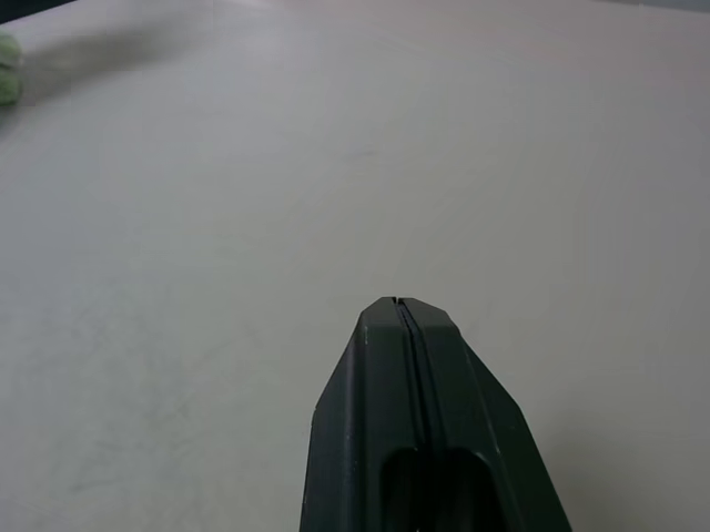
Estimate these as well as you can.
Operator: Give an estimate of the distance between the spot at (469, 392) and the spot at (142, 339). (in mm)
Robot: Between the spot at (469, 392) and the spot at (142, 339), the distance is 156mm.
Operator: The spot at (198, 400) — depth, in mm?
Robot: The spot at (198, 400) has a depth from the camera of 161mm.
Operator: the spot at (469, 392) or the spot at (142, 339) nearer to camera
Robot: Out of the spot at (469, 392) and the spot at (142, 339), closest to the camera is the spot at (469, 392).
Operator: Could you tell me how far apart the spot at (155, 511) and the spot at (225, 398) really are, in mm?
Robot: The actual distance between the spot at (155, 511) and the spot at (225, 398) is close to 40mm.
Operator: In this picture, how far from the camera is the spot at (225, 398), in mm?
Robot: The scene depth at the spot at (225, 398) is 160mm.
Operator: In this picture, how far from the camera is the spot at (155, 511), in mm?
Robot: From the lens, the spot at (155, 511) is about 136mm away.
